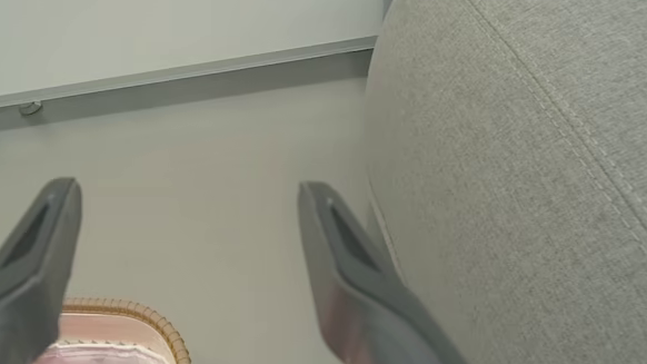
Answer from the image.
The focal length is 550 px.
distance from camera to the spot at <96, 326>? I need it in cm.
43.0 cm

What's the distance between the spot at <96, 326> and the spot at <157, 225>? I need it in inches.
10.2 in

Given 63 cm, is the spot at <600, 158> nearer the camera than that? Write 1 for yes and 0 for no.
1

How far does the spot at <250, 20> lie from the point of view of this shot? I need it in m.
0.760 m

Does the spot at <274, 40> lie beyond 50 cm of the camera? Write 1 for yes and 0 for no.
1

